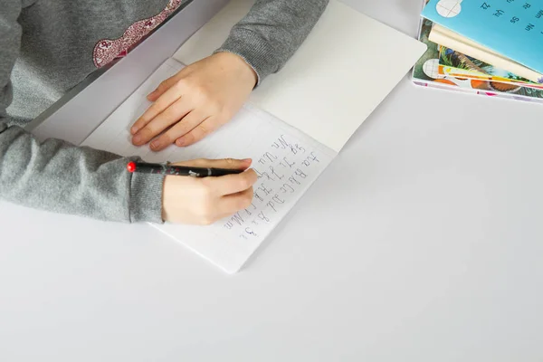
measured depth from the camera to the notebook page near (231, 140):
84.9 centimetres
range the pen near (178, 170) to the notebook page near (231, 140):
9.1 centimetres
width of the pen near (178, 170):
0.9 centimetres
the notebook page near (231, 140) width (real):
16.3 centimetres
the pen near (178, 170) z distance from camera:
77.9 centimetres
